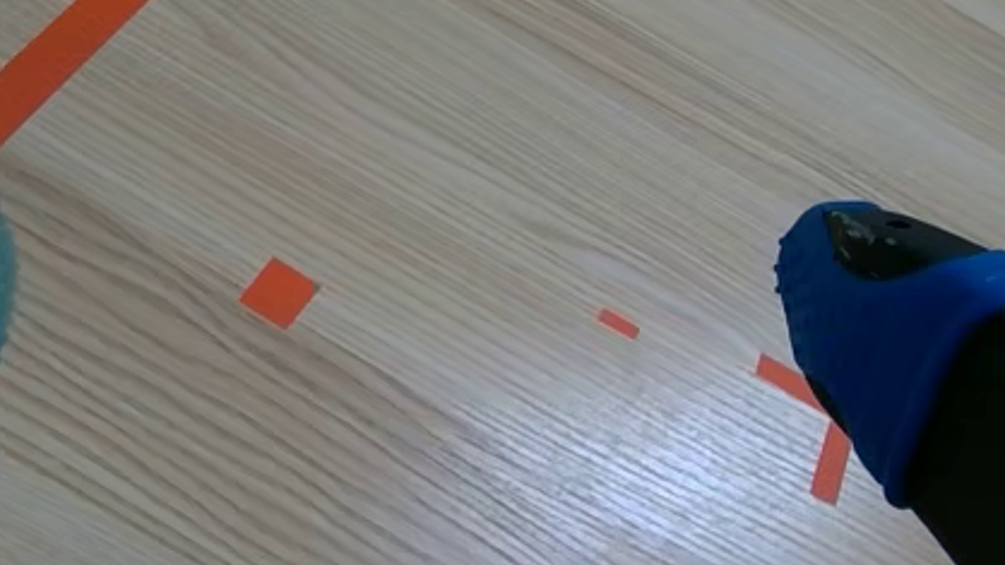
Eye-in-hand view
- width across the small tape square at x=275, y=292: 2 cm
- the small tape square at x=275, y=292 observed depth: 31 cm
